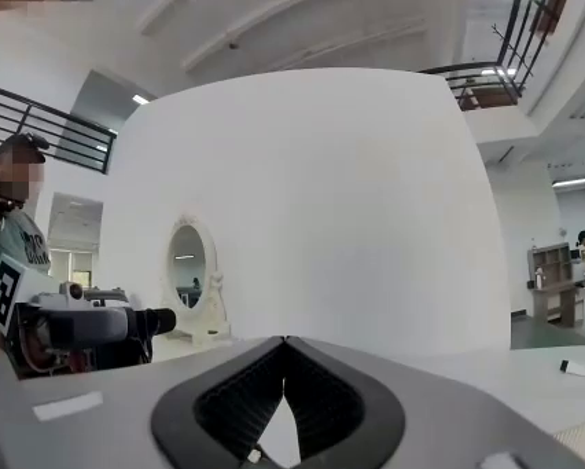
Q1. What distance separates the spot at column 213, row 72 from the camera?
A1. 14.8 feet

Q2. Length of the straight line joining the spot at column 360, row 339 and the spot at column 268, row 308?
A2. 1.6 feet

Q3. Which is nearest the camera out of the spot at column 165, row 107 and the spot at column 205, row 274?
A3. The spot at column 205, row 274

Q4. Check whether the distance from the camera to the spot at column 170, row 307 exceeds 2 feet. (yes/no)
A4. Yes

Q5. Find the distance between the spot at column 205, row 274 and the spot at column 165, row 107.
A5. 6.8 feet

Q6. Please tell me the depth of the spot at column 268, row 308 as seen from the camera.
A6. 3.4 feet

